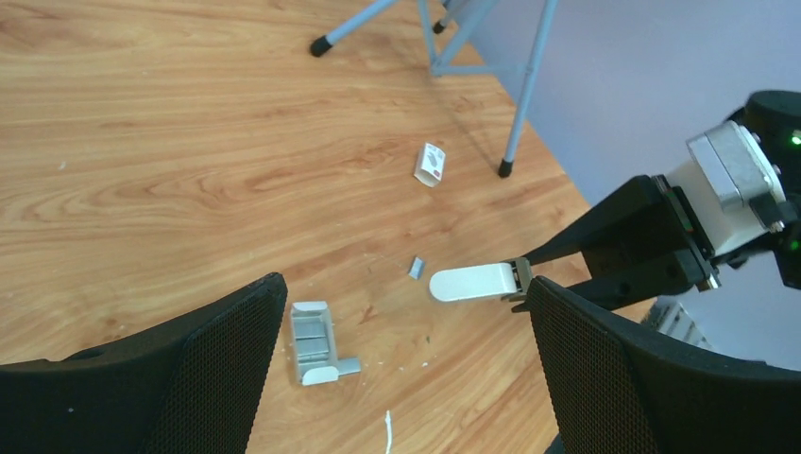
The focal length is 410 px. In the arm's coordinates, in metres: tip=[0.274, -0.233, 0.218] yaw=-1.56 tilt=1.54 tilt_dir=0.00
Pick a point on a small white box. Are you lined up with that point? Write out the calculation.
Small white box: pixel (429, 169)
Spot straight below the gripper: (264, 408)
Offset right in the picture ~ 0.126 m
Offset up in the picture ~ 0.290 m
Picture right, in the arm's axes = (cos(yaw), sin(yaw)) = (cos(-1.56), sin(-1.56)) = (0.011, -1.000)
Picture up, in the arm's axes = (-sin(yaw), cos(yaw)) = (1.000, 0.011)
Move = offset right * picture right + offset up * picture up = 0.126 * (0.011, -1.000) + 0.290 * (1.000, 0.011) = (0.291, -0.123) m
Target = tip + move = (0.274, -0.233) + (0.291, -0.123) = (0.565, -0.356) m
Distance to move = sqrt(0.291**2 + (-0.123)**2) = 0.316 m
Lined up (within 0.02 m)? 0.316 >= 0.02, so no
